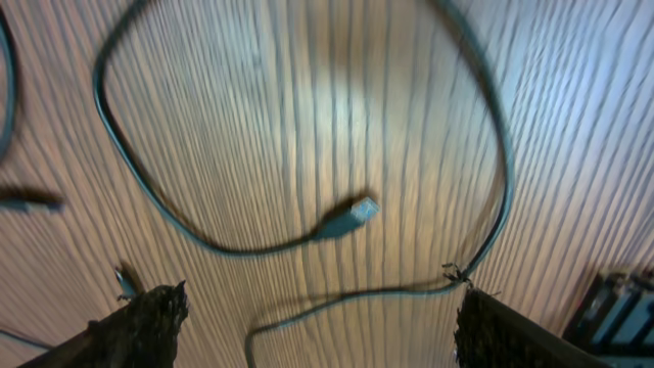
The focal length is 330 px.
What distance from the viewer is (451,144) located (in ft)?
0.574

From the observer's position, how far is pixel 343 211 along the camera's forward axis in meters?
0.202

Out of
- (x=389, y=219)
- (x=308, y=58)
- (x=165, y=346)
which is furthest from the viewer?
(x=389, y=219)

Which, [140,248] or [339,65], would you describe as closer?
[339,65]

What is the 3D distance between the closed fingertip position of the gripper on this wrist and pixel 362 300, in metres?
0.161

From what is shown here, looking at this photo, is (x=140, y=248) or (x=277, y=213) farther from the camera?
(x=140, y=248)

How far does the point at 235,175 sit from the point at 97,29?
0.095 metres

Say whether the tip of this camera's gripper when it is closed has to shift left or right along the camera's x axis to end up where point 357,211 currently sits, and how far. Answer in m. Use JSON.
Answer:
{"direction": "right", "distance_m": 0.019}

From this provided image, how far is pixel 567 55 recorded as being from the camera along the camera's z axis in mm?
149

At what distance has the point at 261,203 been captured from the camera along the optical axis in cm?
20.2

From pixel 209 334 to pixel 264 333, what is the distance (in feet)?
0.155

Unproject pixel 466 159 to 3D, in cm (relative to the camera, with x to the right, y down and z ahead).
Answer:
(7.7, -1.2, 17.9)

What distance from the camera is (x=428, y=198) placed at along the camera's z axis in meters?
0.194

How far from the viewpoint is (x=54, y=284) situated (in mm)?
254

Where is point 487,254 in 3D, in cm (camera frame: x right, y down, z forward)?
(10.7, 4.6, 21.4)

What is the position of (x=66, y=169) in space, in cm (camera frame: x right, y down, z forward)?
(-15.4, -0.8, 19.6)

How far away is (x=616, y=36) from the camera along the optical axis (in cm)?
14.3

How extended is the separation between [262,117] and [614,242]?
22.7cm

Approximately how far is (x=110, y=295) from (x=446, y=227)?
25.6cm

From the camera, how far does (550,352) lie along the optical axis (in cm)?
6.0

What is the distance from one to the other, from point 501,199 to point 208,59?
176 mm

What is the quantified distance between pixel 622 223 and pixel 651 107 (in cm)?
7.4

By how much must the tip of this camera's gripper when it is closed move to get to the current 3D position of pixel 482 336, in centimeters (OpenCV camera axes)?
(3.9, 0.3, -1.4)

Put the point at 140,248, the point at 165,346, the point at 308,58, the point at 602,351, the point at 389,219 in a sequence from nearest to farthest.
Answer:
1. the point at 165,346
2. the point at 308,58
3. the point at 389,219
4. the point at 140,248
5. the point at 602,351

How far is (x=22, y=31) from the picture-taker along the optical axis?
0.511 feet

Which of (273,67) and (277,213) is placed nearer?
(273,67)

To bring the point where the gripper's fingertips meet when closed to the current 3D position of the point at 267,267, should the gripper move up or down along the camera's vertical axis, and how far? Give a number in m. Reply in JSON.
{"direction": "down", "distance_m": 0.024}
